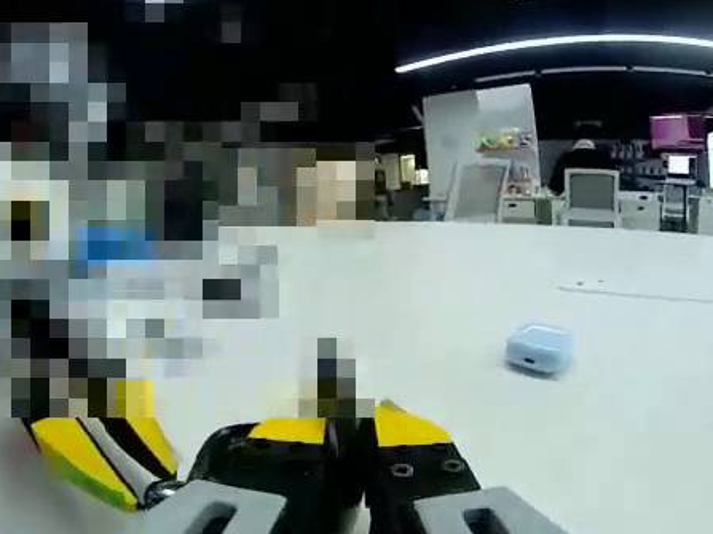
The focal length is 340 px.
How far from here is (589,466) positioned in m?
0.116

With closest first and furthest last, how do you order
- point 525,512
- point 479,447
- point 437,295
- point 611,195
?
point 525,512, point 479,447, point 437,295, point 611,195

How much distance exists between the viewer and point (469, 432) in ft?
0.541

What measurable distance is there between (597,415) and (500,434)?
0.212 ft

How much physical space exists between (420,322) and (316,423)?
9.82 inches

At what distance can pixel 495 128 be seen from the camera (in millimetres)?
3512

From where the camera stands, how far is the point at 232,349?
29.6 cm

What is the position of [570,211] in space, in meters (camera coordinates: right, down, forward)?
(1.572, -0.390, 2.091)

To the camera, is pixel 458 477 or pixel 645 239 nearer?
pixel 458 477

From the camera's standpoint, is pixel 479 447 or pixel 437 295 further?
pixel 437 295

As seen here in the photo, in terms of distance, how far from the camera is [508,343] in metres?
0.231

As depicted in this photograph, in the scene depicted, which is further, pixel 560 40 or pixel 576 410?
pixel 560 40

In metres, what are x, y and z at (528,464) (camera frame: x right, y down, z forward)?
(0.085, 0.100, 0.131)

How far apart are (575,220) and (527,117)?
185.9cm

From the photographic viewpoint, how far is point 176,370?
25.2 centimetres

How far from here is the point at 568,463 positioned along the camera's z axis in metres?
0.123

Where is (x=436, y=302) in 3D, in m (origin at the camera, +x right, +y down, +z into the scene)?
(0.092, 0.041, 0.380)

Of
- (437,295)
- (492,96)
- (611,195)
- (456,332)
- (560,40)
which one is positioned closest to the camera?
(456,332)

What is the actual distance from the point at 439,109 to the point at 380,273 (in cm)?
515.8

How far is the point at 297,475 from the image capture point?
2.57 inches

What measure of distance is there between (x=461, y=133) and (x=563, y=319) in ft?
16.471

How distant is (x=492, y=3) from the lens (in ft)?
7.102
